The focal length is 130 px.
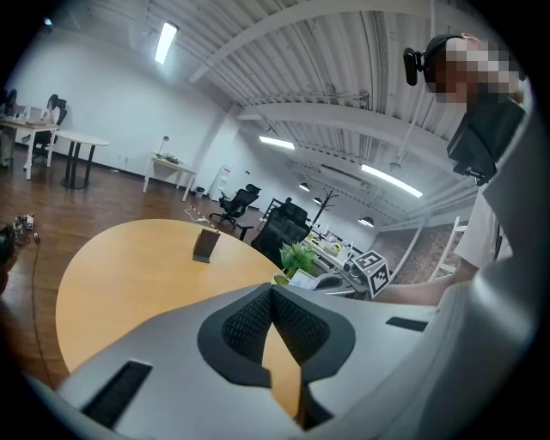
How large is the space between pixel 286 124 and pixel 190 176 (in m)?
3.158

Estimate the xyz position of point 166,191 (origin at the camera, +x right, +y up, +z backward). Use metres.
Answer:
(-2.593, 0.616, -2.653)

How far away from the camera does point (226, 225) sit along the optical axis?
2875 mm

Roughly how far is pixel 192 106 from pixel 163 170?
1841mm

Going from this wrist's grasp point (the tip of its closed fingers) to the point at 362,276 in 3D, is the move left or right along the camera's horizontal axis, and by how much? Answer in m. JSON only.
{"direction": "right", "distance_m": 0.189}

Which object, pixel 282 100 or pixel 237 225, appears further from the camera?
pixel 282 100

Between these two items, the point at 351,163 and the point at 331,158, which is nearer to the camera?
the point at 351,163

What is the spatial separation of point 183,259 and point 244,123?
454.6 centimetres

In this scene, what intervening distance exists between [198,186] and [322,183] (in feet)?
14.518

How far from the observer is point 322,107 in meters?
1.805

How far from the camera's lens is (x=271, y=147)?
4891mm

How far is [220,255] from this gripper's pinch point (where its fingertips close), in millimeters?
643

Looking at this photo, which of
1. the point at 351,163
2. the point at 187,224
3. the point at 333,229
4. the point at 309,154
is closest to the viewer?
the point at 187,224

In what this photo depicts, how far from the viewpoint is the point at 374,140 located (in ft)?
6.327

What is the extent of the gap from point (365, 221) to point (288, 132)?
13.576ft

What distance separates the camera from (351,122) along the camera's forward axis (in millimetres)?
1530

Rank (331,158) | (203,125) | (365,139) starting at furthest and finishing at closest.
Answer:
(331,158) > (203,125) > (365,139)

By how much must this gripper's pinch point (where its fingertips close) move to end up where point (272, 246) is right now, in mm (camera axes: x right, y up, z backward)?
(7, -291, -1345)

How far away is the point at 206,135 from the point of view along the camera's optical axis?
310.5 centimetres

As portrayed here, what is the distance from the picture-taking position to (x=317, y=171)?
4946mm

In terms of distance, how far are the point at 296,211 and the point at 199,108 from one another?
3662 millimetres

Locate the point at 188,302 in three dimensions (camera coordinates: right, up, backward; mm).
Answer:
(-273, -284, -337)

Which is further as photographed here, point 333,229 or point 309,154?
point 333,229

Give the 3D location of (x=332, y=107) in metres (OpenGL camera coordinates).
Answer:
(1.035, 1.855, -1.708)

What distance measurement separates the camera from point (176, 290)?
34.9 cm

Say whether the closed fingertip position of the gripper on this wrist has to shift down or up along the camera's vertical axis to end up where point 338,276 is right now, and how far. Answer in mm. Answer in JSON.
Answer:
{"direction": "down", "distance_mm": 95}

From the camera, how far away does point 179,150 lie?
2.804m
